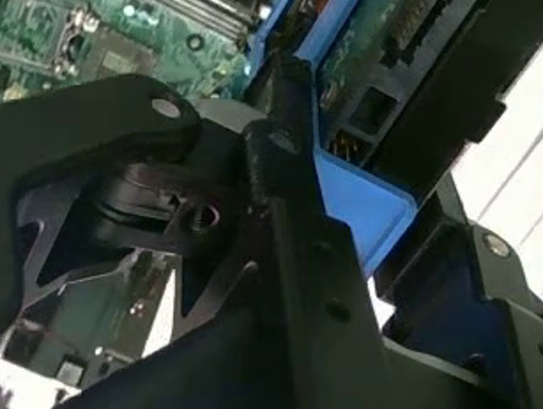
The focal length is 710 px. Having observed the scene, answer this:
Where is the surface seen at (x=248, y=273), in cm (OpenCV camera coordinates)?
(-0.3, 0.9, 9.3)

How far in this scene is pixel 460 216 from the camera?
0.428 ft

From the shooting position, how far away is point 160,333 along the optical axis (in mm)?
468

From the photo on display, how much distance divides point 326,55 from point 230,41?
0.30m

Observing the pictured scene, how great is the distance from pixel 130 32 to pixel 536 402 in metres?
0.41

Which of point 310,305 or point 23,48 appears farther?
point 23,48

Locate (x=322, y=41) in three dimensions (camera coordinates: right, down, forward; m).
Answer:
(0.011, -0.035, 0.150)

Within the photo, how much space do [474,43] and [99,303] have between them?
1.276 feet

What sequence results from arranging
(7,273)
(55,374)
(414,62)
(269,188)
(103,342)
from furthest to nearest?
1. (103,342)
2. (55,374)
3. (414,62)
4. (269,188)
5. (7,273)

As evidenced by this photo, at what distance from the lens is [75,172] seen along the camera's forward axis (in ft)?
0.30

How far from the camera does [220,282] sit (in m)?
0.10

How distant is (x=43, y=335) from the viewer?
411 millimetres

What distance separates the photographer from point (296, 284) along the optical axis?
0.268 ft

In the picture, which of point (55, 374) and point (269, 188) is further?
point (55, 374)

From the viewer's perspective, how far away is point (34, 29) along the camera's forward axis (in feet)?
1.47

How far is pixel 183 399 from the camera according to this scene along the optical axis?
7.2cm

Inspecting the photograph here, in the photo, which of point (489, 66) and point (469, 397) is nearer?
point (469, 397)

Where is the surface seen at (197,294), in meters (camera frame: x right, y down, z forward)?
(-0.011, 0.014, 0.109)

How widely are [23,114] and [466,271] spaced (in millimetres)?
73

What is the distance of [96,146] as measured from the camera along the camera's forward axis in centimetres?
9.4

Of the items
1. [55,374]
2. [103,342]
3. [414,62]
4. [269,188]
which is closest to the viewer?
[269,188]

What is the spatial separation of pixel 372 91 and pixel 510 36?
0.03 m

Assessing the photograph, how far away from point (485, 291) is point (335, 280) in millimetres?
34
